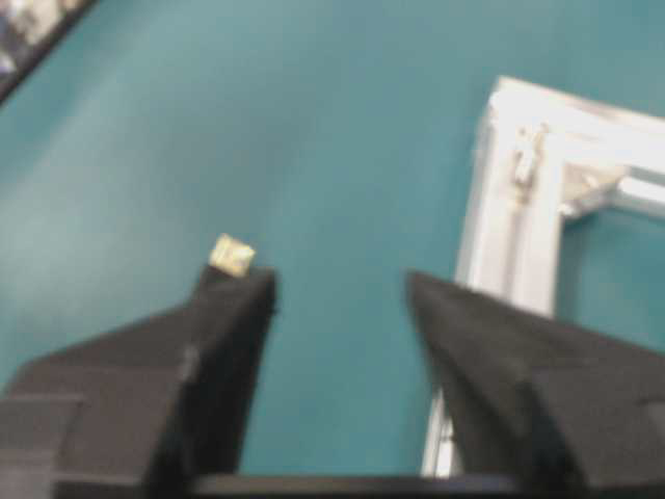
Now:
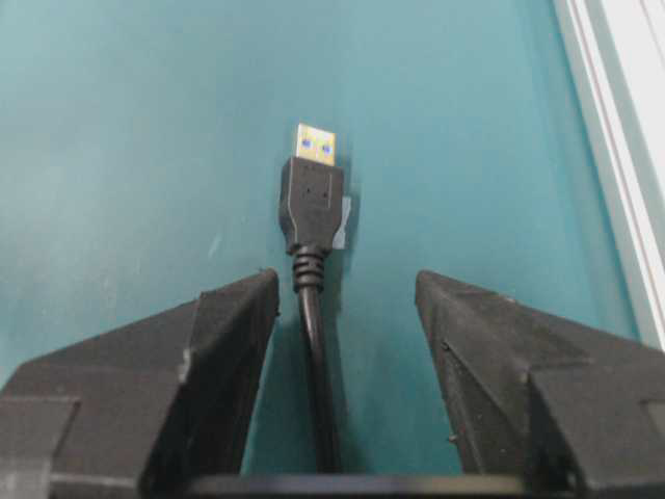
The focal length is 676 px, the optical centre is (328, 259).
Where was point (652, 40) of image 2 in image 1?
[509, 257]
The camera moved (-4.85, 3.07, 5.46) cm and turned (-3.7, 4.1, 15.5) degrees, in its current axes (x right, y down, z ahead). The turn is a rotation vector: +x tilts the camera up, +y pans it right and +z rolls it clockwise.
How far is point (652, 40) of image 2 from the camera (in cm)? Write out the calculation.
In image 1: (509, 257)
Lens distortion: small
With the camera's turn undone = (509, 257) rotated by (3.7, -4.1, -15.5) degrees = (446, 173)
Shift in x = 446 - 652 = -206 px
Pixels from centre = 446 - 328 = 118 px
Depth = (focal length * move right - pixels from centre * move ahead) / shift = (676 * (-4.85) - 118 * 5.46) / (-206) = (-3278.6 - 644.28) / (-206) = -3922.88 / (-206) = 19.0 cm
